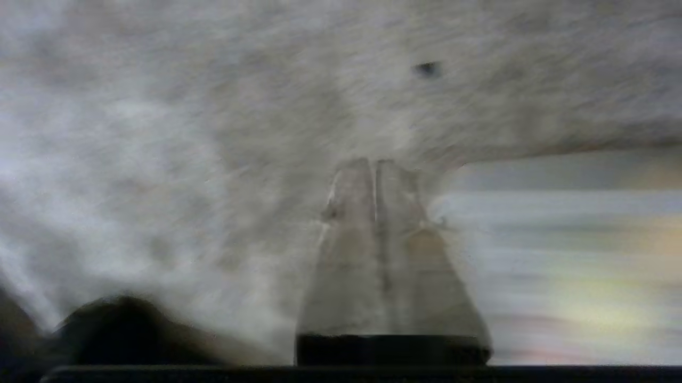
(1) Could you figure out which of the spot at pixel (504, 42) and the spot at pixel (138, 305) is farther away? Format: JSON
Solution: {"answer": "spot at pixel (138, 305)"}
(2) i need the depth for the spot at pixel (250, 75)
Report lengths in cm. Format: JSON
Solution: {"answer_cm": 27.8}
(3) Quick check: how far is the spot at pixel (250, 75) from the spot at pixel (509, 48) (cm)? Format: JSON
Solution: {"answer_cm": 19.2}
(4) What is the distance between the camera and the spot at pixel (509, 48) (cm)? Format: JSON
Solution: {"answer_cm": 21.6}
(5) In this photo, does the spot at pixel (219, 275) lie less than 30 centimetres from the point the shot was taken from? Format: JSON
Solution: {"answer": false}
(6) Along the viewing direction, how far away is the spot at pixel (36, 103) (cm)? Format: JSON
Solution: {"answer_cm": 36.7}
(7) What distance is the spot at pixel (476, 64) from the camera at (cm)? Format: JSON
Solution: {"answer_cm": 22.7}
